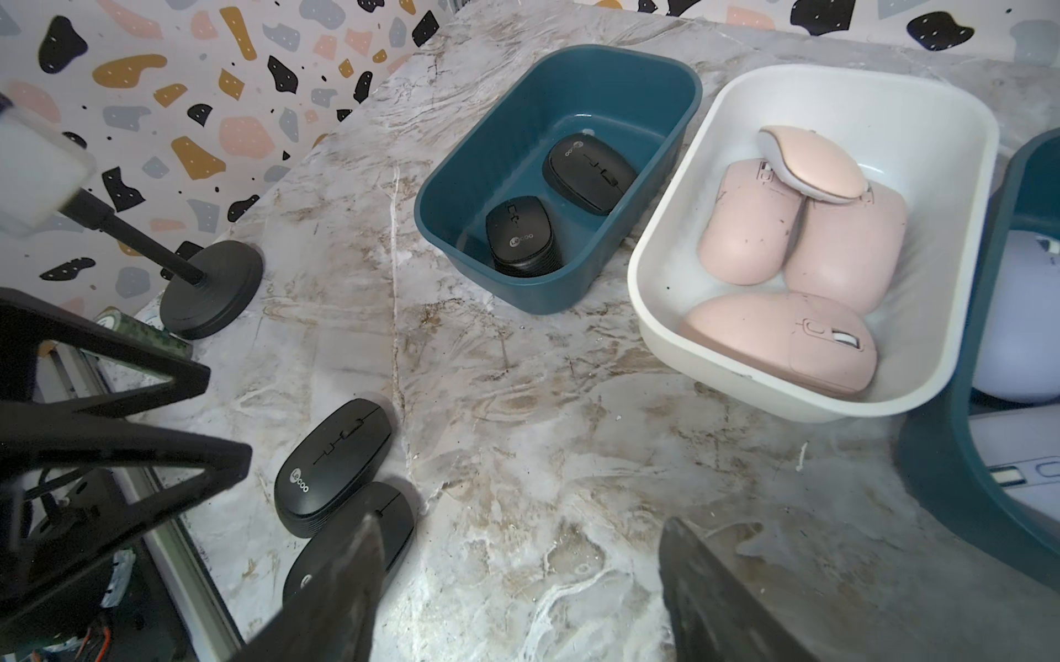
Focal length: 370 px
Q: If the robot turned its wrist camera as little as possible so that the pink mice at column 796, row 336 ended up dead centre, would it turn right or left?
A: right
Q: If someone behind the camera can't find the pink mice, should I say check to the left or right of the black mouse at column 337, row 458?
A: right
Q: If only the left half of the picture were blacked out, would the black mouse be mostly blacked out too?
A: yes
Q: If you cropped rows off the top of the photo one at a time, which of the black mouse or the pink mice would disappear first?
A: the pink mice
